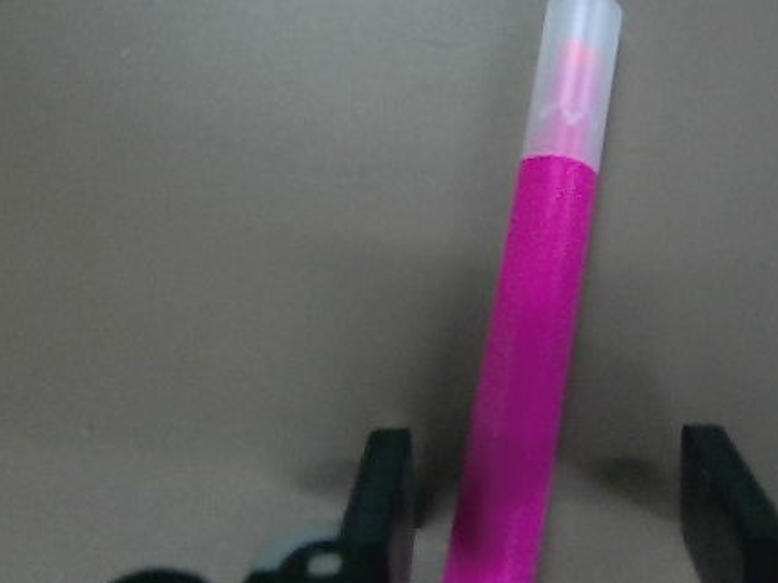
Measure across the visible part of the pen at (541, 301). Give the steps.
Real size: about 1.5 cm
Opposite edges: (497, 294), (576, 308)
Size in pixels = sqrt((576 - 497)^2 + (308 - 294)^2) = 80 px
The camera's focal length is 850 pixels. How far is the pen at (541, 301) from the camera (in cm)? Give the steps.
Distance = focal length * real size / size in pixels = 850 * 1.5 / 80 = 15.9 cm
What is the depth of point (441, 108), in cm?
17.6
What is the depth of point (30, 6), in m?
0.181
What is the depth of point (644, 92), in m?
0.178
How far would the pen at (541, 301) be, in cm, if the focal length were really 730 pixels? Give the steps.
Distance = focal length * real size / size in pixels = 730 * 1.5 / 80 = 13.7 cm
